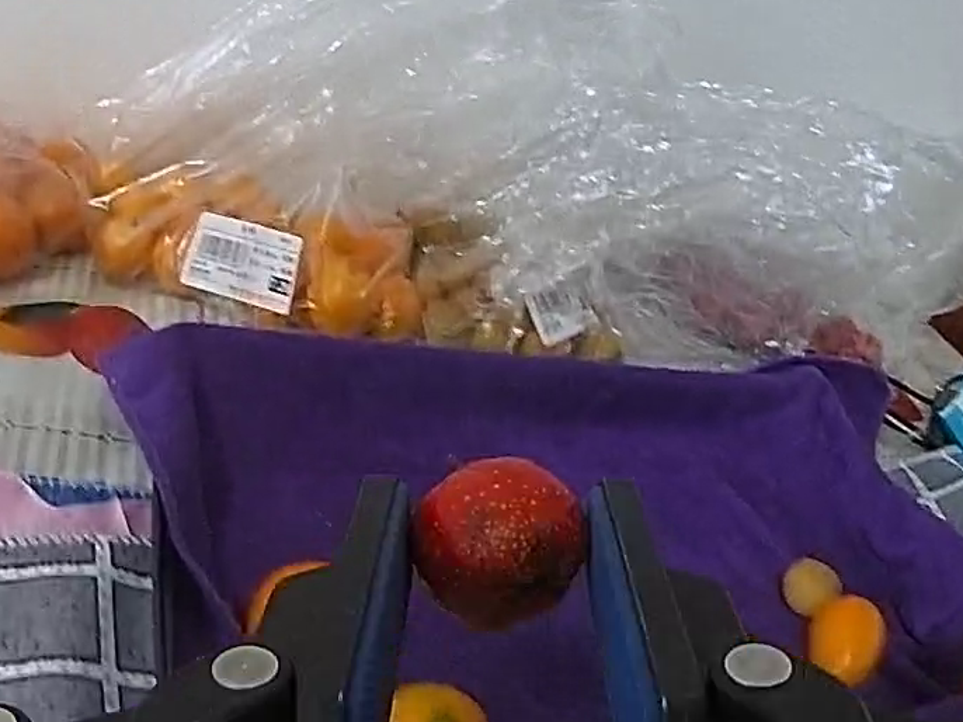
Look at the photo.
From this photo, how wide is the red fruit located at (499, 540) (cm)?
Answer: That'd be about 2.3 centimeters.
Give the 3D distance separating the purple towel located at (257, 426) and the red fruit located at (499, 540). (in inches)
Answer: Around 9.0 inches, point to point.
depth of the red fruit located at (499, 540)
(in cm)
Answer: Maybe 10.9 centimeters.
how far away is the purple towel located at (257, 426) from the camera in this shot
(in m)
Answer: 0.318 meters, roughly.
